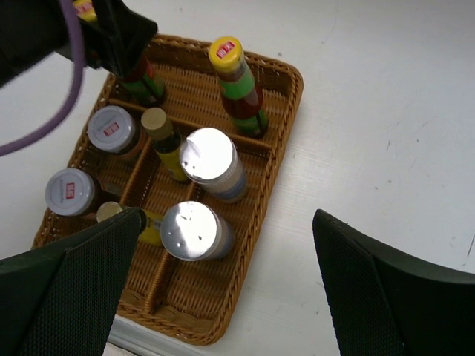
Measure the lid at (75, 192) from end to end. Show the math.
True span ≈ 6.5 cm
Endpoints: (45, 192), (94, 192)
Apparent span = 94 - 45 = 49 px
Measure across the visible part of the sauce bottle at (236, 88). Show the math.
True span ≈ 4.0 cm
Endpoints: (221, 93), (254, 83)
Apparent span = √((254 - 221)² + (93 - 83)²) = 34 px
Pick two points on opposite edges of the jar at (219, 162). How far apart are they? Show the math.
True span ≈ 5.3 cm
Endpoints: (198, 183), (235, 147)
Apparent span = √((235 - 198)² + (183 - 147)²) = 52 px
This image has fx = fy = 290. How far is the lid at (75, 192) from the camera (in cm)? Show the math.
Depth = focal length · true span / apparent span = 290 · 6.5 / 49 = 38.5 cm
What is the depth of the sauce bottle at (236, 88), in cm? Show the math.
Depth = focal length · true span / apparent span = 290 · 4.0 / 34 = 34.1 cm
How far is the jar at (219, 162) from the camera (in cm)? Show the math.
Depth = focal length · true span / apparent span = 290 · 5.3 / 52 = 29.6 cm
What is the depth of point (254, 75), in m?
0.45
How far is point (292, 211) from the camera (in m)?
0.43
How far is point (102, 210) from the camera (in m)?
0.30
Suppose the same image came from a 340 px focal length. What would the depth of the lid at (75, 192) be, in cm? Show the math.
Depth = focal length · true span / apparent span = 340 · 6.5 / 49 = 45.1 cm
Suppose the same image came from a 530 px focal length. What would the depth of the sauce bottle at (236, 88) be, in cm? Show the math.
Depth = focal length · true span / apparent span = 530 · 4.0 / 34 = 62.4 cm
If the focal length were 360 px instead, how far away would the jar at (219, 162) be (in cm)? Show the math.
Depth = focal length · true span / apparent span = 360 · 5.3 / 52 = 36.7 cm
